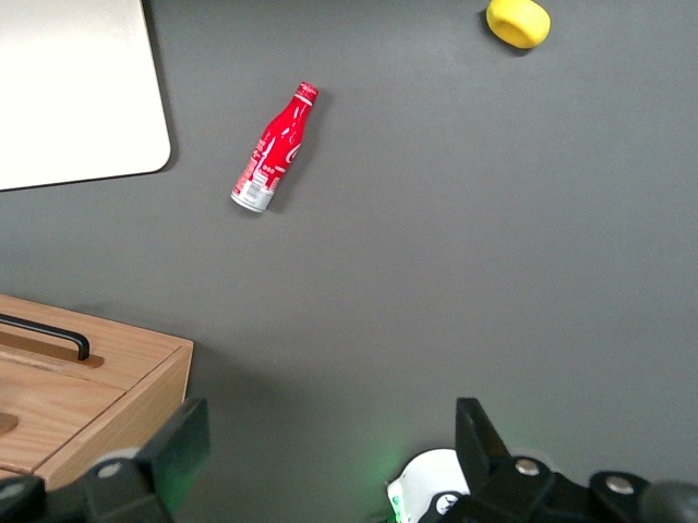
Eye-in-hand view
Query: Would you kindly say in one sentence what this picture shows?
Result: It shows a grey surface seen from a gripper's camera, with a red bottle, a yellow object, a pale panel and part of a wooden piece with a black handle.
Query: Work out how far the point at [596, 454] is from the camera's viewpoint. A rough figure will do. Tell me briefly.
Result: Depth: 708 mm.
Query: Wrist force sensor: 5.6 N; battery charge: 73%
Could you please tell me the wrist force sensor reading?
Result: 5.6 N
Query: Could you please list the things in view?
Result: Red bottle, yellow object, pale panel, wooden piece with black handle, white object, black gripper parts
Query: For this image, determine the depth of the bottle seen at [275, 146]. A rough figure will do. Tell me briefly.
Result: Roughly 567 mm.
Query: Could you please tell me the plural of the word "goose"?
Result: Geese
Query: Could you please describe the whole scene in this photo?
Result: A red bottle with a white base lies on a plain grey surface, with a rounded yellow object near the top edge and a pale, round-cornered panel at the upper left. At the lower left is part of a wooden box-like piece with a black handle. Black gripper parts reach in along the bottom edge, near a partly hidden white object.
